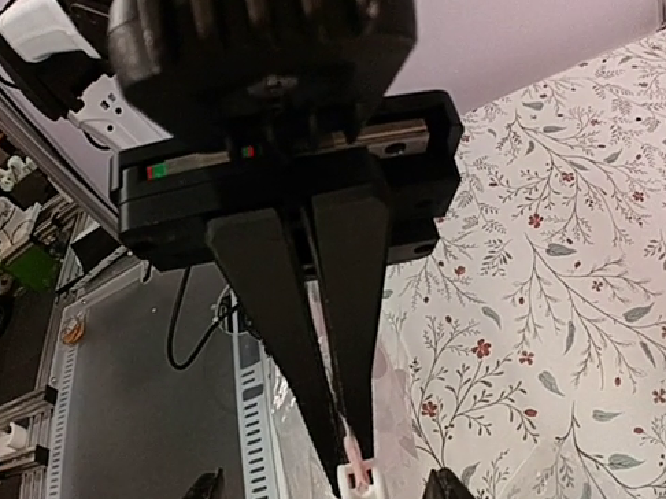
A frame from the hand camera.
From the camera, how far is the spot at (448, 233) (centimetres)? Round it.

53 centimetres

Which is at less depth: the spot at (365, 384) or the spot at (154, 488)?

the spot at (365, 384)

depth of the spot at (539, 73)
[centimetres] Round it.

68 centimetres

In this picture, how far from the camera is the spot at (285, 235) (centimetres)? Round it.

11 centimetres

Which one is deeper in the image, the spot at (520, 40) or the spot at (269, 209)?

the spot at (520, 40)

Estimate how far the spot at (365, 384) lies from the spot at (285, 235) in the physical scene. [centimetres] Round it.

4 centimetres

